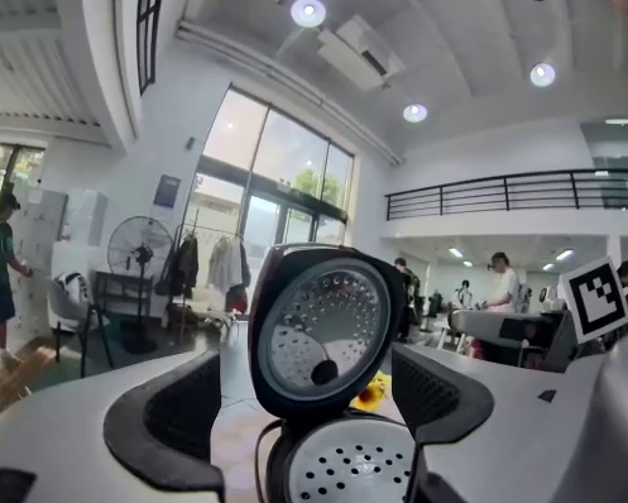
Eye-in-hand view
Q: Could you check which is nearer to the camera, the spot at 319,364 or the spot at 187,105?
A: The spot at 319,364.
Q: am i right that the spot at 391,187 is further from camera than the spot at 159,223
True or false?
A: True.
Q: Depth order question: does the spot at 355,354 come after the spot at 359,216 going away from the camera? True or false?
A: False.
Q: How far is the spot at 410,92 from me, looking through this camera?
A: Roughly 12.1 feet.
